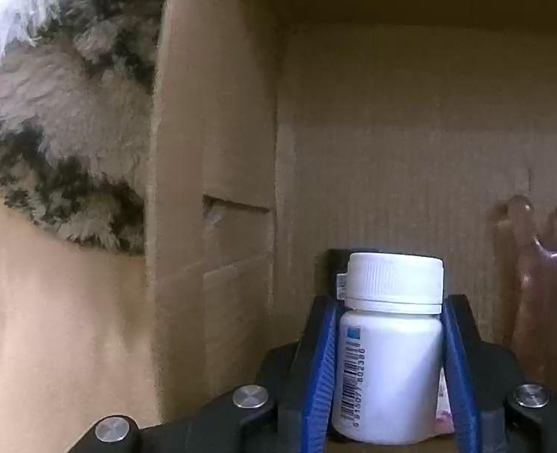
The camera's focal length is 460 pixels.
white pill bottle position in the image: column 391, row 352
pixel of the open cardboard box: column 545, row 37
shaggy black-and-white throw position in the image: column 49, row 67
